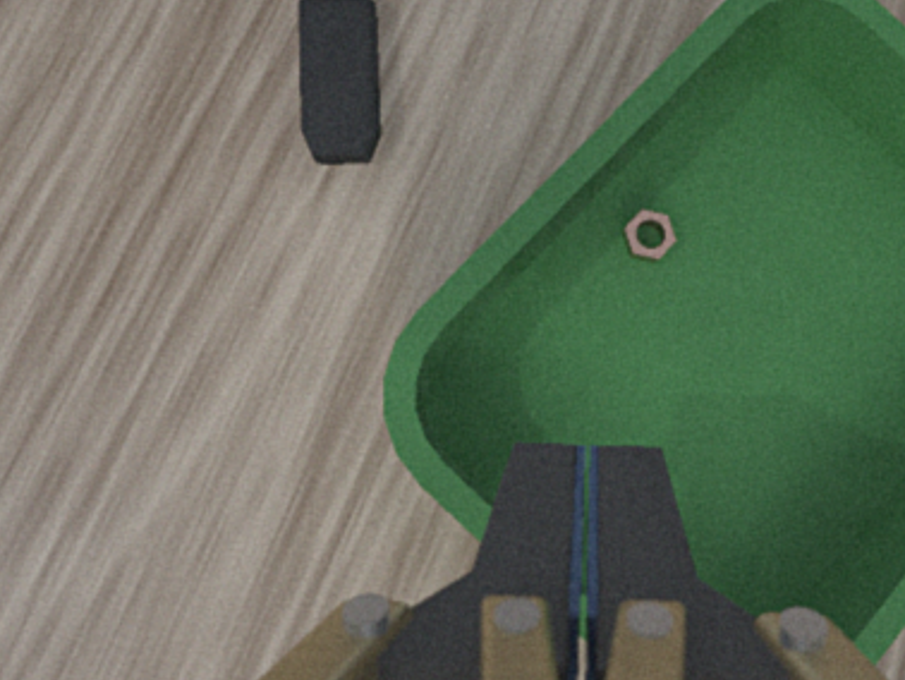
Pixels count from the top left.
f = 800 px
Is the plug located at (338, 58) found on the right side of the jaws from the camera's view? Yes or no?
no

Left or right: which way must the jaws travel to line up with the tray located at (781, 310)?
To bring the tool in line with the tray located at (781, 310), nudge it right.

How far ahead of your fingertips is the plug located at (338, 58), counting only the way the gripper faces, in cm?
Along the gripper's pointing direction, the plug located at (338, 58) lies ahead of the fingertips by 7.4 centimetres.

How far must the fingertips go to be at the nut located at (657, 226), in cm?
The Euclidean distance from the gripper fingertips to the nut located at (657, 226) is 7.3 centimetres.

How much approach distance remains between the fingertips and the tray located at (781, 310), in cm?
The approach depth from the fingertips to the tray located at (781, 310) is about 6.5 centimetres.

